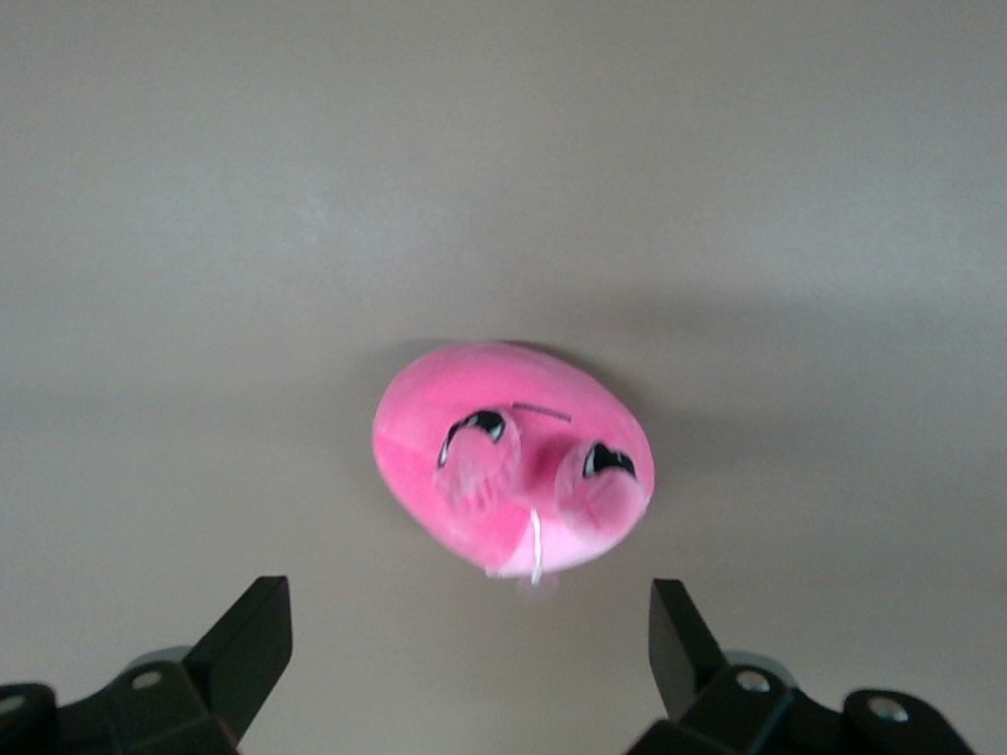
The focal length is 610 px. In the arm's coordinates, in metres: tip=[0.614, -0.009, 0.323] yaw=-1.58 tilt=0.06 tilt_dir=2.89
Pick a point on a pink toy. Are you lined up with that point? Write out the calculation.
Pink toy: pixel (523, 464)
Where the gripper would land: (491, 472)
Gap right in the picture ≈ 0.016 m
Gap up in the picture ≈ -0.007 m
Picture right, in the arm's axes = (cos(yaw), sin(yaw)) = (cos(-1.58), sin(-1.58)) = (-0.009, -1.000)
Picture up, in the arm's axes = (-sin(yaw), cos(yaw)) = (1.000, -0.009)
Move = gap right × picture right + gap up × picture up = 0.016 × (-0.009, -1.000) + (-0.007) × (1.000, -0.009) = (-0.007, -0.016) m
Target = tip + move = (0.614, -0.009) + (-0.007, -0.016) = (0.607, -0.025) m
Length of the move = √((-0.007)² + (-0.016)²) = 0.017 m
Lined up (within 0.02 m)? 0.017 < 0.02, so yes
